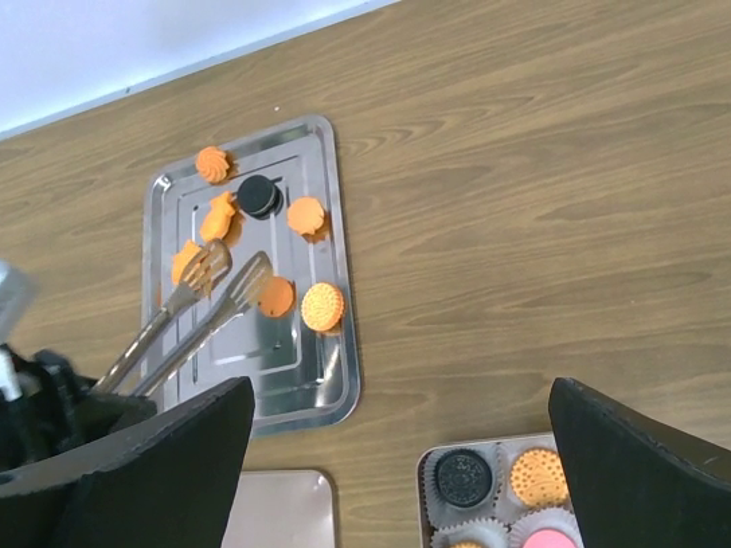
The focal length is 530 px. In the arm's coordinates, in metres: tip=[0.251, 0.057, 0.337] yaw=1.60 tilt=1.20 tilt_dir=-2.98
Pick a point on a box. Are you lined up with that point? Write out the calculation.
Box: pixel (515, 539)
Going straight down, the gripper lands at: (527, 448)
Offset right in the picture ≈ -0.012 m
Offset up in the picture ≈ -0.071 m
Picture right, in the arm's axes = (cos(yaw), sin(yaw)) = (cos(1.60), sin(1.60)) = (-0.029, 1.000)
Picture up, in the arm's axes = (-sin(yaw), cos(yaw)) = (-1.000, -0.029)
Move = offset right × picture right + offset up × picture up = -0.012 × (-0.029, 1.000) + (-0.071) × (-1.000, -0.029) = (0.071, -0.010) m
Target = tip + move = (0.251, 0.057) + (0.071, -0.010) = (0.322, 0.047) m
Distance to move = √(0.071² + (-0.010)²) = 0.072 m
Lined up (within 0.02 m)? 0.072 ≥ 0.02, so no
